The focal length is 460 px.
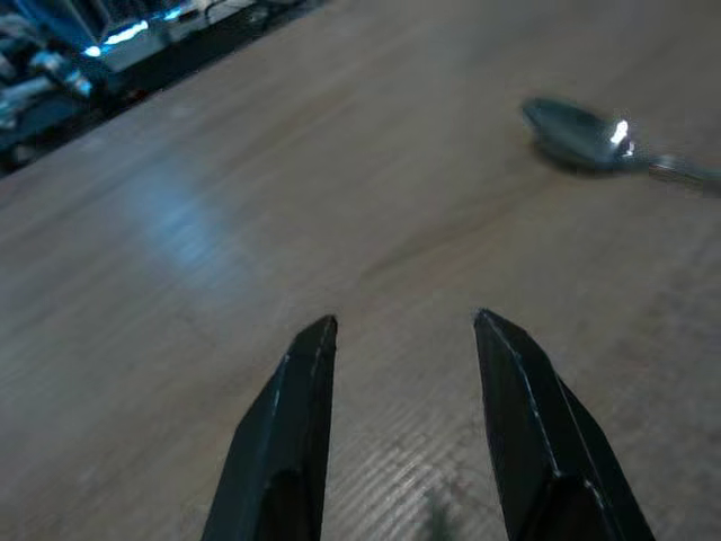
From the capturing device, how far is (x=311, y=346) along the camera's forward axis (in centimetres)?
8.9

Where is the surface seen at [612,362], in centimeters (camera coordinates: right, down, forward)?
(8.3, 3.1, 15.8)

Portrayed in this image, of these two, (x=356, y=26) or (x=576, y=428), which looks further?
(x=356, y=26)

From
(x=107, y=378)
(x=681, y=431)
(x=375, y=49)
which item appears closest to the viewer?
(x=681, y=431)

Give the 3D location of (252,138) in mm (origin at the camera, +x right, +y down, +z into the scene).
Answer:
(-86, -99, 352)

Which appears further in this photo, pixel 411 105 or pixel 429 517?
pixel 411 105

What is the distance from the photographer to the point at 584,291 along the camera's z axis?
7.13 inches

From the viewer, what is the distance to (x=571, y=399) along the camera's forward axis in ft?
0.249

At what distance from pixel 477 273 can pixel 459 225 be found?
32mm

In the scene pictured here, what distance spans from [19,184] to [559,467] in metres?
0.460

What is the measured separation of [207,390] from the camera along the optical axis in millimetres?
194

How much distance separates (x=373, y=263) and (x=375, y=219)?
0.032 metres

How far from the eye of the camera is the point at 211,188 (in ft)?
1.031

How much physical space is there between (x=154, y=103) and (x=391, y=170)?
0.286 metres

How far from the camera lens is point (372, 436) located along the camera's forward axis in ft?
0.524

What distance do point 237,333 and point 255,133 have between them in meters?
0.198

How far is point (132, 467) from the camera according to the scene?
0.178m

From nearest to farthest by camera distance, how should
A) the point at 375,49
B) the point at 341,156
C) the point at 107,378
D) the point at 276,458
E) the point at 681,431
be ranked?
1. the point at 276,458
2. the point at 681,431
3. the point at 107,378
4. the point at 341,156
5. the point at 375,49

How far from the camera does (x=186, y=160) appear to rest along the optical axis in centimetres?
35.3

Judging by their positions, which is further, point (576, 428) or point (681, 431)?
point (681, 431)

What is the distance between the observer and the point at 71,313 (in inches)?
10.14

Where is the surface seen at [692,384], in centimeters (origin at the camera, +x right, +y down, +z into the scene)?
(10.3, 3.6, 14.7)

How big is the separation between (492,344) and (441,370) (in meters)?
0.081
